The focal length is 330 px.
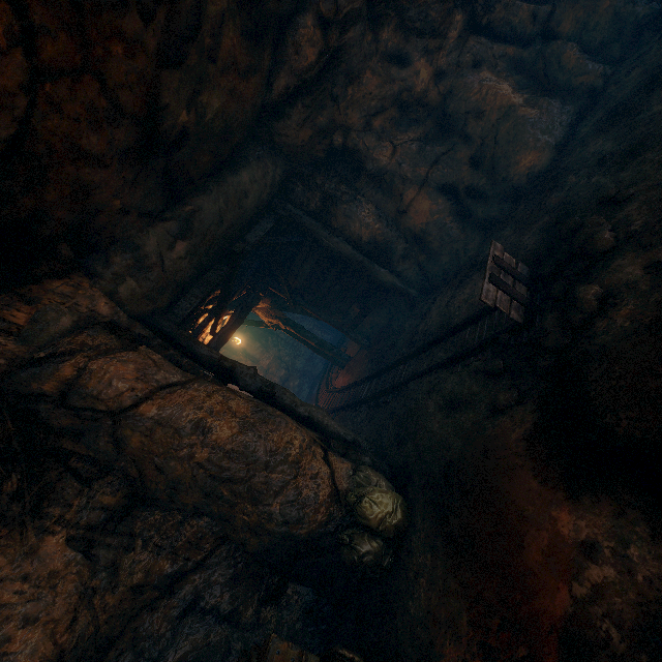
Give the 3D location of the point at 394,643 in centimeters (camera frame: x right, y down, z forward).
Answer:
(60, 295, 312)

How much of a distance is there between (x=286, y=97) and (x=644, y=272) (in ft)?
19.5

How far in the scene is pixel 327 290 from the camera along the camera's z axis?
9398 millimetres

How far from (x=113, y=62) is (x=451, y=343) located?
5.35m

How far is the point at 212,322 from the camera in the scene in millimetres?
8227

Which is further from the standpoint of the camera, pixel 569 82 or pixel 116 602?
pixel 569 82

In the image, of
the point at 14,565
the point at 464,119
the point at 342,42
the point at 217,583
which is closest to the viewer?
the point at 14,565

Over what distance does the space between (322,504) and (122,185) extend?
14.8ft

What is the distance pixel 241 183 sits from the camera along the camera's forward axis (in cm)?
651

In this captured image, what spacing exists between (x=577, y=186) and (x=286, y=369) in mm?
13154

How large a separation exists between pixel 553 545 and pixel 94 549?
4.40 metres

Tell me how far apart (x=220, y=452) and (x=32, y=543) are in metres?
1.92

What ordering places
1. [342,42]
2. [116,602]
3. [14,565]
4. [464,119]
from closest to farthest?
[14,565] → [116,602] → [342,42] → [464,119]

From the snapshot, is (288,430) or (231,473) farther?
(288,430)

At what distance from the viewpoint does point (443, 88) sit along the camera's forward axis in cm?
715

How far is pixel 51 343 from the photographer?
3797 mm

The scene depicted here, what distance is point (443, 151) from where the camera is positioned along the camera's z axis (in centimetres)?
739

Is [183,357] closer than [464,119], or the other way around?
[183,357]

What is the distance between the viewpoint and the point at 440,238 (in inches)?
303

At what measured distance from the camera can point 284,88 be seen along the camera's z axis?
5.78 m

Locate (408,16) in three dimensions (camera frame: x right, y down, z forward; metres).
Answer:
(1.48, -6.06, 6.37)

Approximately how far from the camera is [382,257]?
313 inches

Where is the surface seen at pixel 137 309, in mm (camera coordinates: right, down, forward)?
(-2850, -312, 4863)
